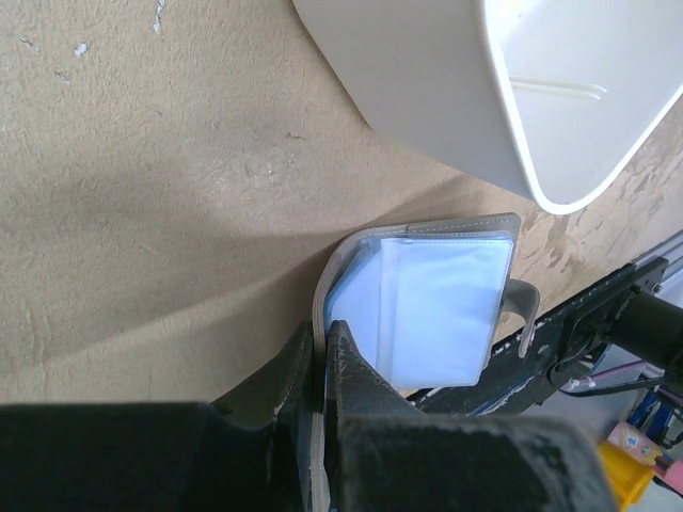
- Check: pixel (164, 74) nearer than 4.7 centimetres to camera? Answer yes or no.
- no
